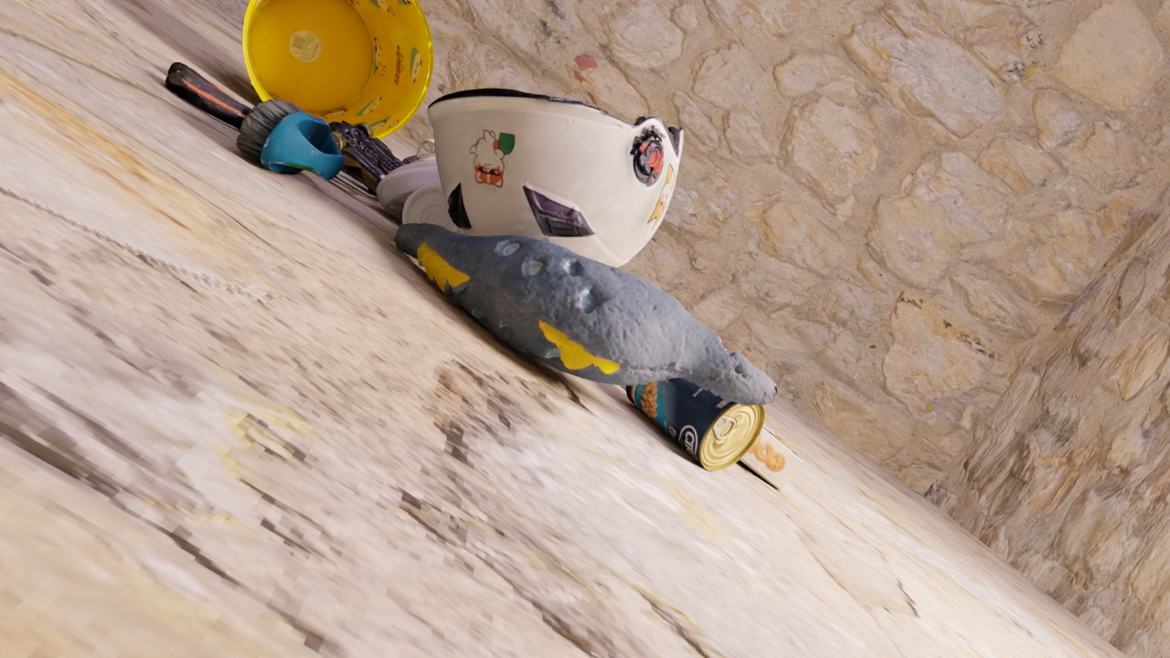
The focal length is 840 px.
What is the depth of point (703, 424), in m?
0.72
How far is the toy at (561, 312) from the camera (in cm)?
67.6
